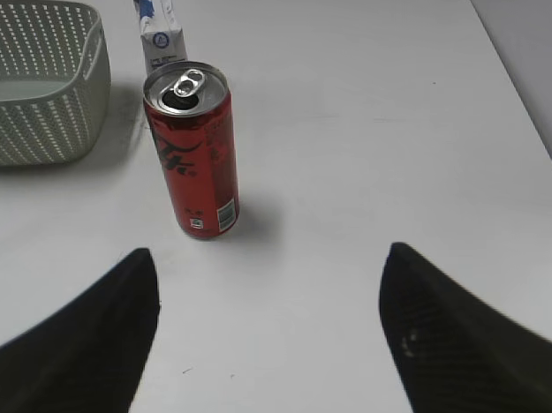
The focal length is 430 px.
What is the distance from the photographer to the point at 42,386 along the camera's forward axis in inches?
2.48

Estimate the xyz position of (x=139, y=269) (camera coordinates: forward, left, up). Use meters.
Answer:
(0.104, 0.032, -0.015)

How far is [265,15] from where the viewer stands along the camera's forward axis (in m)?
0.579

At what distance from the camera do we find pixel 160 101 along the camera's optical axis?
26.4cm

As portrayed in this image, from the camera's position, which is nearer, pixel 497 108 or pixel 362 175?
pixel 362 175

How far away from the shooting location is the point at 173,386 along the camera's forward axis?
0.299 m

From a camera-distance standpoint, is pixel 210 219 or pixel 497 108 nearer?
pixel 210 219

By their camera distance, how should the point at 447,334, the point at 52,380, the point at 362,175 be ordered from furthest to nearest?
the point at 362,175 → the point at 447,334 → the point at 52,380

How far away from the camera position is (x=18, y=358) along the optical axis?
0.071m

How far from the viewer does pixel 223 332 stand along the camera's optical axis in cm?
32.1

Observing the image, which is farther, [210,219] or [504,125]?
[504,125]

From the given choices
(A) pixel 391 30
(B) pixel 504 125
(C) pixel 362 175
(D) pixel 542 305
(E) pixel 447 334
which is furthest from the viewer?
(A) pixel 391 30

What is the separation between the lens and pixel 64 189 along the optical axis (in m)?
0.400

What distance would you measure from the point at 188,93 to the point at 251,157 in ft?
0.534

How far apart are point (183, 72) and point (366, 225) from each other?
7.85 inches

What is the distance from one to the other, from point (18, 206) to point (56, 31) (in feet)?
0.629

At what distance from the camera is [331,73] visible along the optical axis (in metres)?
0.504

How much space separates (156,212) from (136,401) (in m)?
0.154

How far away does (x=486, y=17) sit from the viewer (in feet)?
1.907

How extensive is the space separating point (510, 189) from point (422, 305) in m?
0.359

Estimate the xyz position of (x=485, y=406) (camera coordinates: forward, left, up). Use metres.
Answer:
(0.072, -0.034, -0.032)

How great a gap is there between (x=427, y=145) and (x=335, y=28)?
224 mm

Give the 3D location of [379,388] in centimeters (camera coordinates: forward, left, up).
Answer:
(29.9, -7.0, -12.3)
